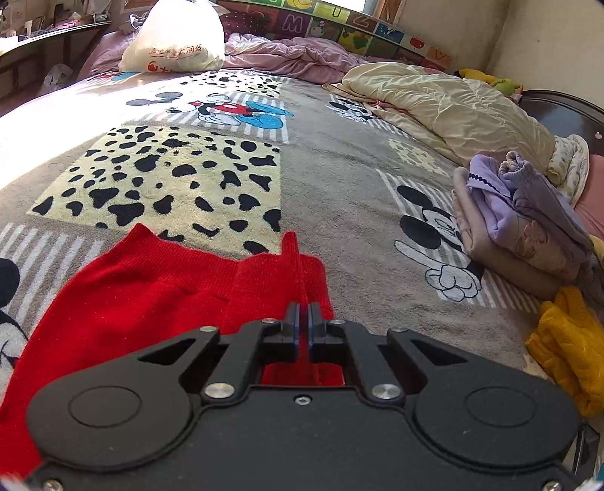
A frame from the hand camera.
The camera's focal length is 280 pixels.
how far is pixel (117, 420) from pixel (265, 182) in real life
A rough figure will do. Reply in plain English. Close to 32 centimetres.
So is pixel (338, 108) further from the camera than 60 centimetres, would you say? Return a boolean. True
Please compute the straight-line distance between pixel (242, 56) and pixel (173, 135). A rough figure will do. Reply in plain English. 75 centimetres
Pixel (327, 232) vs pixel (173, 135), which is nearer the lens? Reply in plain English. Pixel (327, 232) is nearer.
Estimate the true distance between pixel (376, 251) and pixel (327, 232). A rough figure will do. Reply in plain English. Roughly 6 centimetres in a straight line.
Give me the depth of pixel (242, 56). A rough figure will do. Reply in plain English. Roughly 89 centimetres from the viewpoint.
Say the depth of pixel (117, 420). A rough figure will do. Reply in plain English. Roughly 4 centimetres from the viewpoint.
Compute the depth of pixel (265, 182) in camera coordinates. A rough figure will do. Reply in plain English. About 34 centimetres.
